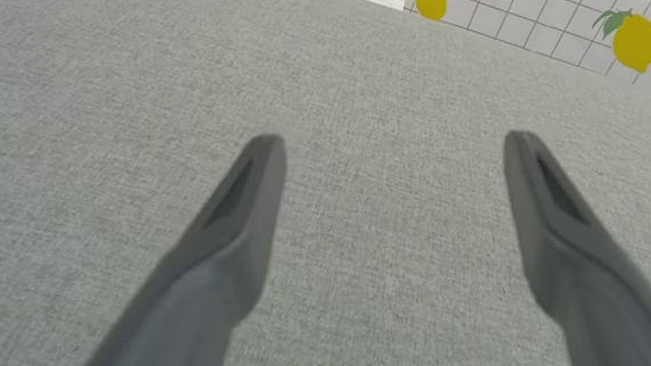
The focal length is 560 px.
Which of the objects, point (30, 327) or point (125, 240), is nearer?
point (30, 327)

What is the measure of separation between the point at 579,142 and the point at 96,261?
0.23 metres

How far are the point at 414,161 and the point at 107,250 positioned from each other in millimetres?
127

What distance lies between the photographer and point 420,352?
0.18 m

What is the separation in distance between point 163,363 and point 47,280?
0.410 ft

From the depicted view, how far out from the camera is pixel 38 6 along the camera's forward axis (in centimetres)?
28.1

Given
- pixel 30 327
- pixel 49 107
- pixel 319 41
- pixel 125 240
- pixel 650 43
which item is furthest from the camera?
pixel 650 43

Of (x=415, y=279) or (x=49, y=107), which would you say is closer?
(x=415, y=279)

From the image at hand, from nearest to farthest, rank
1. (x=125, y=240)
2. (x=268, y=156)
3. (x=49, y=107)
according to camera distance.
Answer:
(x=268, y=156) < (x=125, y=240) < (x=49, y=107)

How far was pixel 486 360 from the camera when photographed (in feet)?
0.61

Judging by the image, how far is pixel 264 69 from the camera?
0.901ft

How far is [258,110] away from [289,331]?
107 millimetres

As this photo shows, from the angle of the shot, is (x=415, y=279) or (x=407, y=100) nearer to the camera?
(x=415, y=279)

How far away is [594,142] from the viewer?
0.29 m

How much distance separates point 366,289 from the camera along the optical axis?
0.20 meters

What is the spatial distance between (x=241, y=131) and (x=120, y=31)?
92 mm

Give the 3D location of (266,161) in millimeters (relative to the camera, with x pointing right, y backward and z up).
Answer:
(-11, -101, 4)

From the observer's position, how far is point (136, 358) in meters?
0.07

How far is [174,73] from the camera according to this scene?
259 millimetres

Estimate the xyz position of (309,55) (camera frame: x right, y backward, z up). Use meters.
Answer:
(-0.009, -0.293, 0.069)

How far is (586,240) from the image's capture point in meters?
0.08

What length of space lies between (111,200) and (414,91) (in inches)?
6.22

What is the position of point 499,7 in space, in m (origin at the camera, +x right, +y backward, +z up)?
(0.273, -0.833, 0.277)
